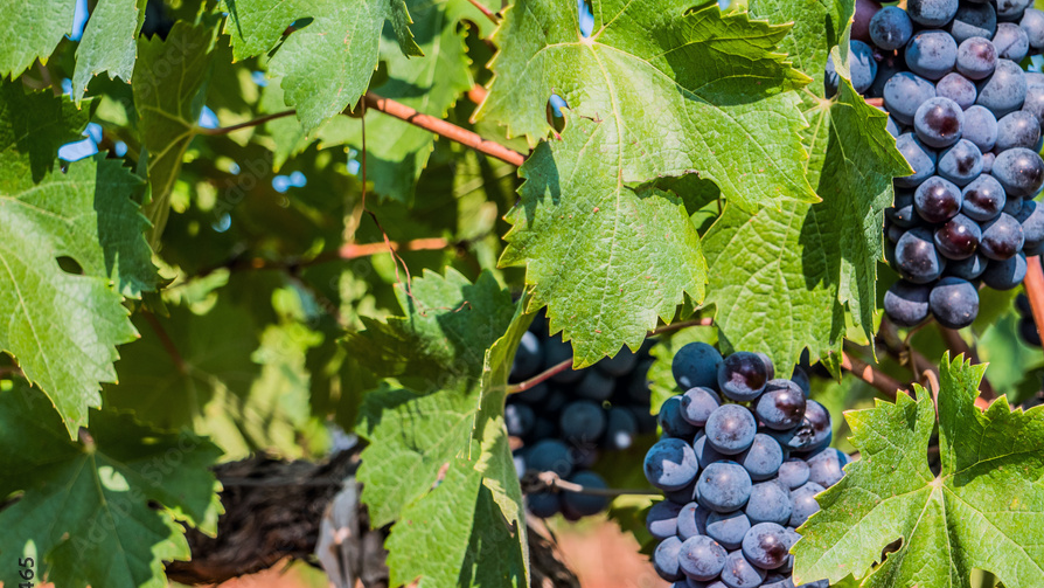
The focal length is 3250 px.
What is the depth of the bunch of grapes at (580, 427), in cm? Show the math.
Opposite edges: (540, 310), (540, 517)
True span ≈ 7.9 cm
Apparent span = 517 - 310 = 207 px
Distance from the camera = focal length × true span / apparent span = 3250 × 7.9 / 207 = 124.0 cm
